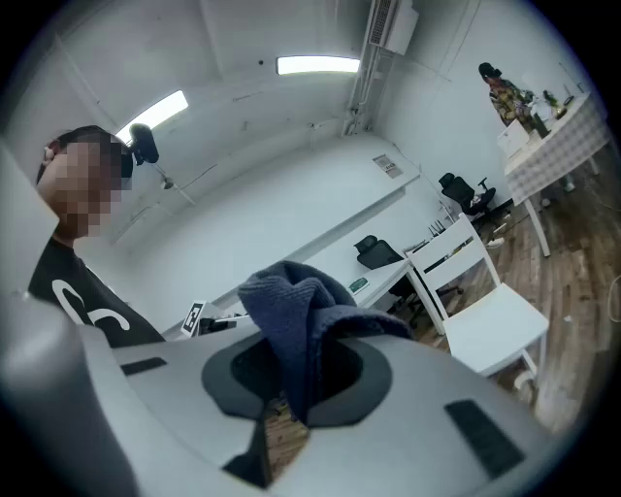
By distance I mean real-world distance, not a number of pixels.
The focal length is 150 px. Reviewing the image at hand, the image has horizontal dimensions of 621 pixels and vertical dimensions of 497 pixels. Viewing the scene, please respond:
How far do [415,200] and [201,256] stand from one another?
3.619 meters

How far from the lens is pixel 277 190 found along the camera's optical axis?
2.082 m

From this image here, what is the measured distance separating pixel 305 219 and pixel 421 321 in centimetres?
184.2

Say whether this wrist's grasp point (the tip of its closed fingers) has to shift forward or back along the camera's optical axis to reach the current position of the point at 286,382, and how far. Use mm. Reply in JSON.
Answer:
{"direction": "back", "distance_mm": 28}

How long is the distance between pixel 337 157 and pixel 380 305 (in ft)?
8.129

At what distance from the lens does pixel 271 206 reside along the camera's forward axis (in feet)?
6.585

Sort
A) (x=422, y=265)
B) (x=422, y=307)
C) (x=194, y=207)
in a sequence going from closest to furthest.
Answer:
(x=422, y=265) < (x=422, y=307) < (x=194, y=207)

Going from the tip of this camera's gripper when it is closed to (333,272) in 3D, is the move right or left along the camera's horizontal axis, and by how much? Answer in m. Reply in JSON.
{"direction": "right", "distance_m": 0.389}

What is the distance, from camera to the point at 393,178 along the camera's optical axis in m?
2.264

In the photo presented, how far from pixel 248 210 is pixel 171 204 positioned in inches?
48.02

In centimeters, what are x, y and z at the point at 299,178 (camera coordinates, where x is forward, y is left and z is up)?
(216.1, 8.1, 108.9)

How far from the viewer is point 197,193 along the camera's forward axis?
6.153 ft

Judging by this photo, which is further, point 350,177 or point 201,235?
point 350,177

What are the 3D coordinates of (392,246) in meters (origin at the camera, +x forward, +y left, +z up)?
(2.036, -1.332, 0.030)

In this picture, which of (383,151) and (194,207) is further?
(383,151)

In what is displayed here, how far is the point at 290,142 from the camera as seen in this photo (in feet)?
6.982

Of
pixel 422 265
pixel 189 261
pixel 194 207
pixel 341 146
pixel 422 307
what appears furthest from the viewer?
pixel 341 146

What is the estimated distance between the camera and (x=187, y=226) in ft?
6.121

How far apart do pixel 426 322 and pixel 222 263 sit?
2437mm

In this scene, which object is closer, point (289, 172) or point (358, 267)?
point (358, 267)

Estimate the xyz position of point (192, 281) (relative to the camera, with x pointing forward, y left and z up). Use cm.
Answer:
(166.8, 149.6, -45.4)

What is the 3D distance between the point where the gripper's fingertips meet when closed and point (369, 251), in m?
1.831

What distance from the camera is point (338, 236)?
2.057 metres

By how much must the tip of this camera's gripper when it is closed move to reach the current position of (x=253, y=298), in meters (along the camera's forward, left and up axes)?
(-0.024, 0.023, 0.023)

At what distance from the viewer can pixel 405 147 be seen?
230.5 centimetres

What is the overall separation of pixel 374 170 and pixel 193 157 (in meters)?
2.808

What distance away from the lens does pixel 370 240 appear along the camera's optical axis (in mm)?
1835
